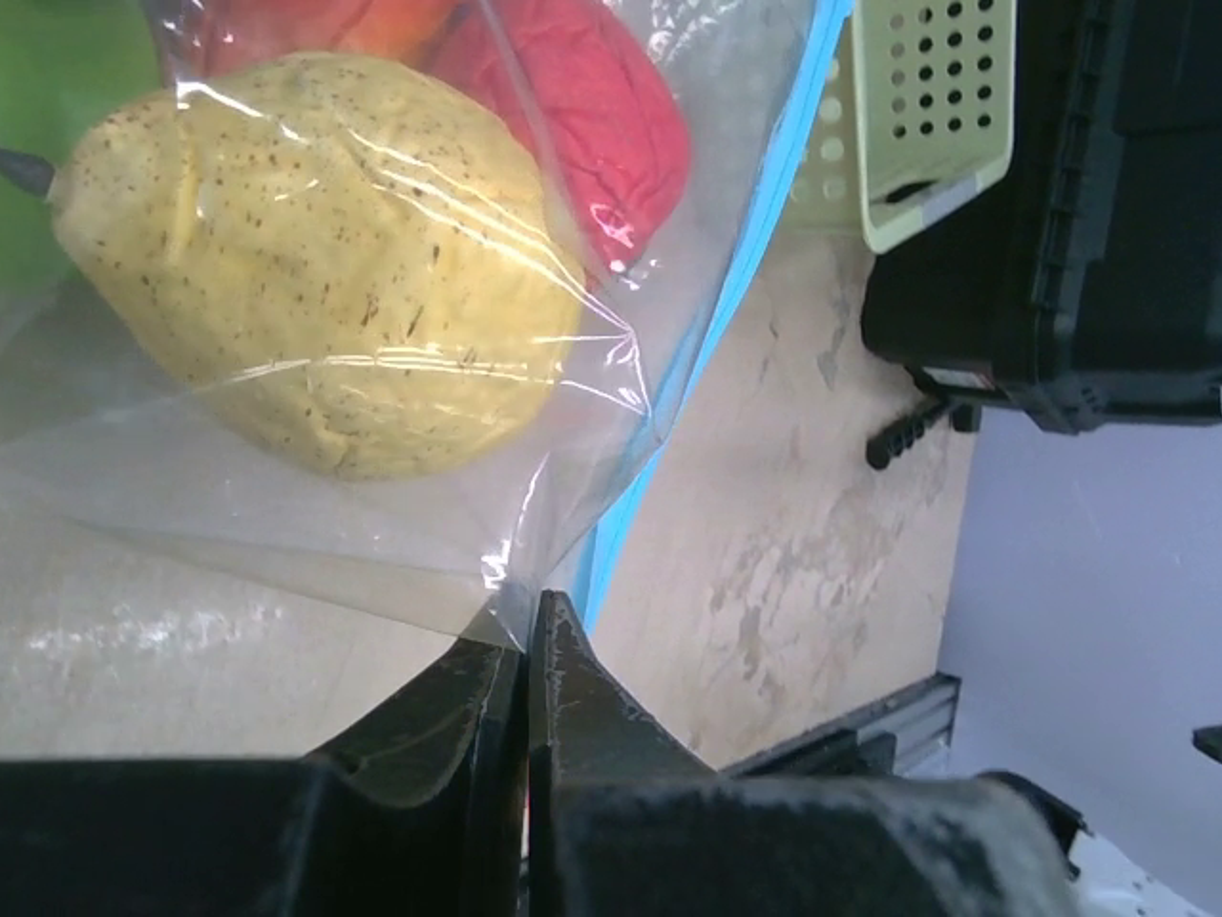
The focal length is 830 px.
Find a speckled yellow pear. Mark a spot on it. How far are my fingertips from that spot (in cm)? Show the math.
Where the fingertips would meet: pixel (534, 599), depth ≈ 14.8 cm
Speckled yellow pear: pixel (298, 209), depth ≈ 13.2 cm
Forward = object depth − fingertip depth = 13.2 − 14.8 = -1.6 cm
Right of the fingertips ≈ -3.7 cm
Down from the fingertips ≈ -6.5 cm
Distance = √(forward² + right² + down²) = √((-1.6)² + (-3.7)² + (-6.5)²) = 7.6 cm
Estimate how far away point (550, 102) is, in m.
0.168
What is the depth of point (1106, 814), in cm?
75.5
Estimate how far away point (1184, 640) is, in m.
0.724
